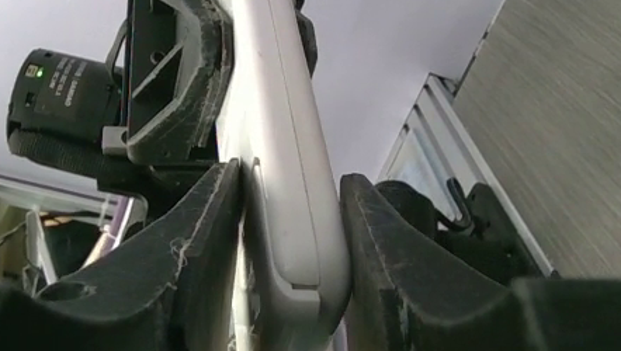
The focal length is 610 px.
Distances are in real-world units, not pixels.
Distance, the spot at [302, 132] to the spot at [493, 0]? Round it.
63 centimeters

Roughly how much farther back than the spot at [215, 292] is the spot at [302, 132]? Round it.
3 centimeters

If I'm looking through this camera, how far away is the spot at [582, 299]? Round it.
3 centimeters

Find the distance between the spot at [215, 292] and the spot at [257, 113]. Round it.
5 centimeters

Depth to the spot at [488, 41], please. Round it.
61 centimeters

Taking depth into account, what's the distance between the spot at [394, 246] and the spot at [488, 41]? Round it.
57 centimeters

